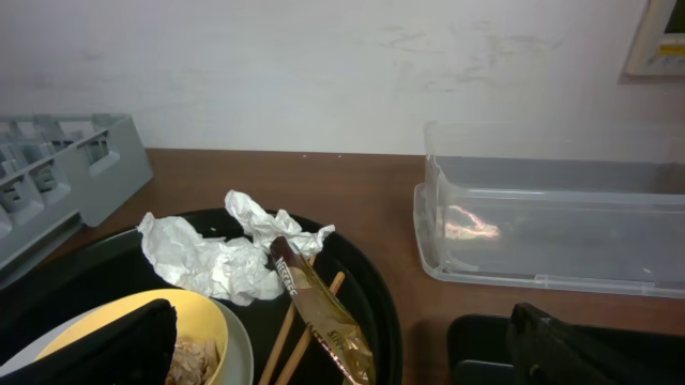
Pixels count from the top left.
Of pixel column 303, row 16 and pixel column 556, row 245, the more remote from the camera is pixel column 303, row 16.
In camera coordinates, pixel column 629, row 333 has a depth of 23.4 centimetres.
The scene depth at pixel column 443, row 293 is 33.0 centimetres.
Measured from the camera, the closer of pixel column 345, row 329 and pixel column 506, row 249 is pixel column 345, row 329.
Taking depth into account, pixel column 303, row 16 and pixel column 443, row 293 are 44.5 centimetres apart.
